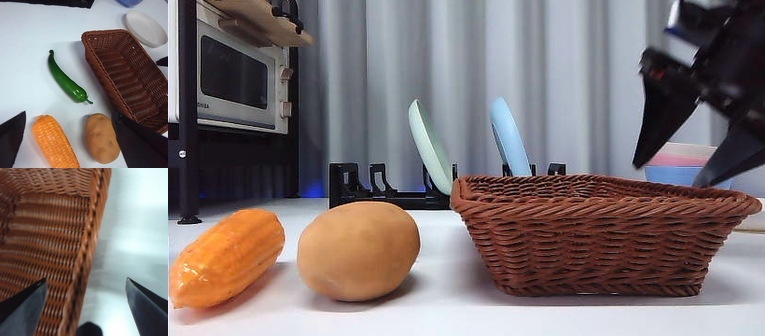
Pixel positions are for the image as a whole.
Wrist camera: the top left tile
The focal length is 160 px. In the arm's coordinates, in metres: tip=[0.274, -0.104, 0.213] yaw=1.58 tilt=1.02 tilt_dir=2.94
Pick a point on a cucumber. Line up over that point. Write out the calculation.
Cucumber: pixel (64, 79)
Where the gripper would land: (33, 161)
Gap right in the picture ≈ 0.043 m
Gap up in the picture ≈ 0.163 m
Picture right, in the arm's axes = (cos(yaw), sin(yaw)) = (cos(1.58), sin(1.58)) = (-0.009, 1.000)
Picture up, in the arm's axes = (-sin(yaw), cos(yaw)) = (-1.000, -0.009)
Move = gap right × picture right + gap up × picture up = 0.043 × (-0.009, 1.000) + 0.163 × (-1.000, -0.009) = (-0.163, 0.042) m
Target = tip + move = (0.274, -0.104) + (-0.163, 0.042) = (0.111, -0.062) m
Length of the move = √((-0.163)² + 0.042²) = 0.168 m
Lined up before the move (within 0.02 m)? 0.168 ≥ 0.02, so no
